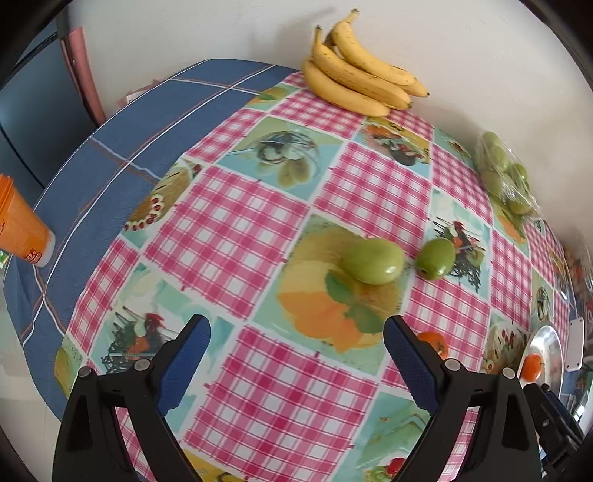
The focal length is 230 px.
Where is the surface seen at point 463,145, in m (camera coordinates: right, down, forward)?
(0.343, -0.223, 0.329)

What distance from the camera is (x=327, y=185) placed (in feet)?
0.77

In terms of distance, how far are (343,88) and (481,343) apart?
40.4cm

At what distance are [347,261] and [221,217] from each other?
0.407ft

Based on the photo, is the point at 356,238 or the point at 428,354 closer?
the point at 428,354

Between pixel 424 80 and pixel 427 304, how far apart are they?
1.286 ft

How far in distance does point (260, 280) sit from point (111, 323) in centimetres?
15.3

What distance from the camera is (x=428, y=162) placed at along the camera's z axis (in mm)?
275

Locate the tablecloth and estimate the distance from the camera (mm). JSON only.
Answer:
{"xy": [237, 222], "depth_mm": 209}

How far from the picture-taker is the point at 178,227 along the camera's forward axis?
0.658 ft

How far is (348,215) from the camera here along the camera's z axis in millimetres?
222

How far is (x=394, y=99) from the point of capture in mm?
261

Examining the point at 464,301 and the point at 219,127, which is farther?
the point at 219,127

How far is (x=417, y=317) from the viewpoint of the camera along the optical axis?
18.7 centimetres

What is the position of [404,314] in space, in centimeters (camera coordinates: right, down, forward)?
(10.1, 5.4, 18.7)

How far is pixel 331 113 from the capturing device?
30.0 centimetres

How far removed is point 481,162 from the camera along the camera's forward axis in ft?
0.88

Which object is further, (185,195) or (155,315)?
(185,195)
